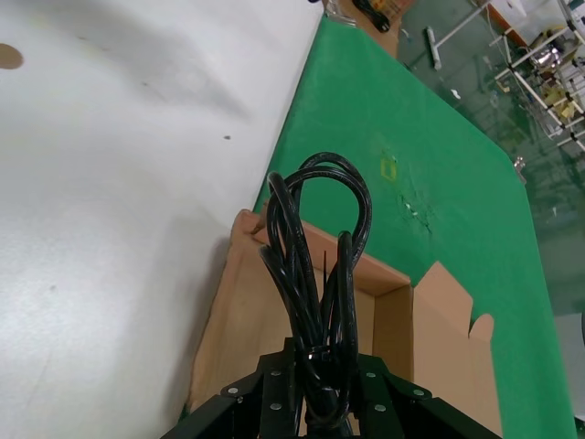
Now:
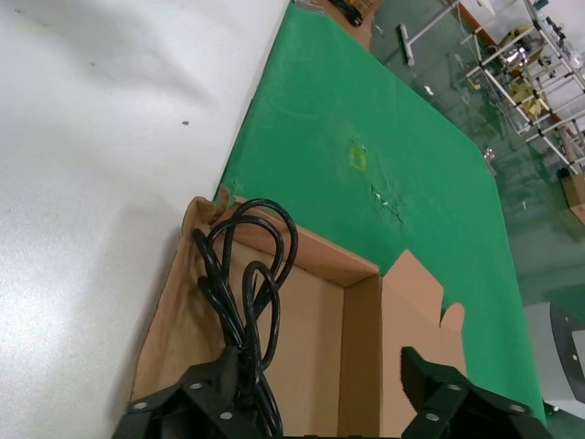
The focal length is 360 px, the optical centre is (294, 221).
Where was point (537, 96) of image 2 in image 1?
[571, 98]
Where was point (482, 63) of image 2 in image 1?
[511, 65]
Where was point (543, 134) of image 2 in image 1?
[576, 138]
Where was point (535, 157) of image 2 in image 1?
[567, 162]
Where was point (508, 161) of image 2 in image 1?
[538, 165]
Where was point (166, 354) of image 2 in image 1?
[213, 357]
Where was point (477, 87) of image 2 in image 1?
[506, 90]
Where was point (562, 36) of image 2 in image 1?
out of view
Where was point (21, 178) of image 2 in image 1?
[85, 192]
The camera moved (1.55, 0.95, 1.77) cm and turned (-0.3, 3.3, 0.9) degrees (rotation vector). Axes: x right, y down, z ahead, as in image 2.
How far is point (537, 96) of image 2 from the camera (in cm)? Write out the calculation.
Match in image 1: (571, 98)
Lens distortion: small
With the camera's turn undone = (571, 98) rotated by (0.3, -3.3, -0.9) degrees = (538, 97)
Shift in x = 538 - 537 = 1 px, too small to triangulate
Depth ≈ 363.8 cm
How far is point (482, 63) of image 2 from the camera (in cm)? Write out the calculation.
Match in image 1: (511, 65)
Lens distortion: small
With the camera's turn undone = (511, 65) rotated by (0.3, -3.3, -0.9) degrees = (482, 65)
Shift in y = 65 - 63 = 2 px, too small to triangulate
Depth ≈ 384.6 cm
